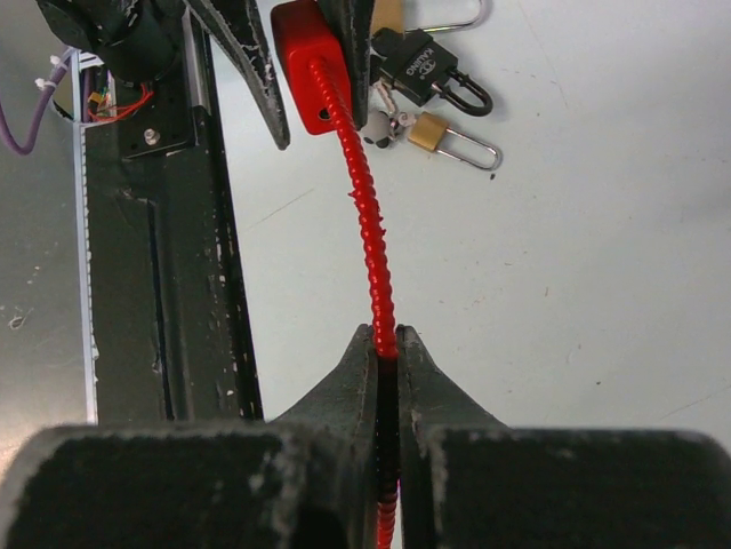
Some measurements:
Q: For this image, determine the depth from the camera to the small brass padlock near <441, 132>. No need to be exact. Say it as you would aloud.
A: four hundred twenty-three millimetres
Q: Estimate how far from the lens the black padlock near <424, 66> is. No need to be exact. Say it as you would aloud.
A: four hundred twenty-five millimetres
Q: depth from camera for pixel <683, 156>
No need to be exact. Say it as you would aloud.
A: four hundred millimetres
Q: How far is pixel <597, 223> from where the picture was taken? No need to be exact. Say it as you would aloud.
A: three hundred ninety-six millimetres
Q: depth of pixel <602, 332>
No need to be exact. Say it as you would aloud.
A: three hundred seventy-four millimetres
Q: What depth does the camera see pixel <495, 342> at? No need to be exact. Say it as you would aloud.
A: three hundred eighty-three millimetres
